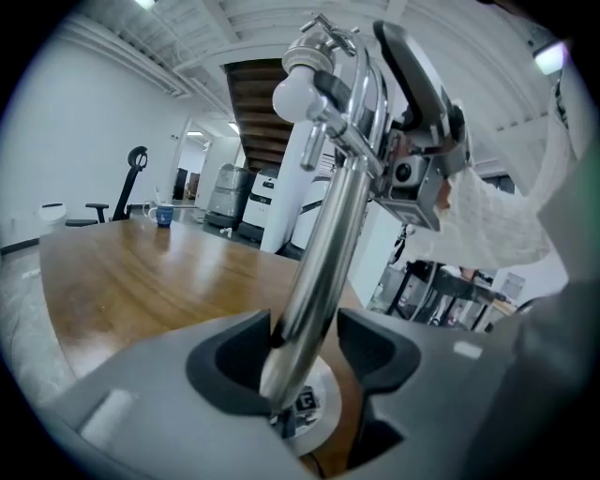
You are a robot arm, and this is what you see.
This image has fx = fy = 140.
**Is the surface at column 372, row 255 more remote from the camera than the surface at column 174, row 249? Answer in JSON.**
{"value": true}

**Depth of the surface at column 240, row 250 from the viewer, in centimeters? Answer in JSON.**
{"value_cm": 52}

**Please determine whether the surface at column 190, row 233 is closer to the camera than the surface at column 367, row 298. Answer in JSON.**
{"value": true}

**Estimate the distance from the camera to the surface at column 250, row 157. Answer in centimeters. Answer in JSON.**
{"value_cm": 246}

**How far back from the lens is the surface at column 224, row 136, in centimeters? Answer in JSON.**
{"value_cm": 271}

**What is the true 3D distance from the surface at column 174, row 249 to the surface at column 367, row 298, in centimeters? Answer in JSON.**
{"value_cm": 123}

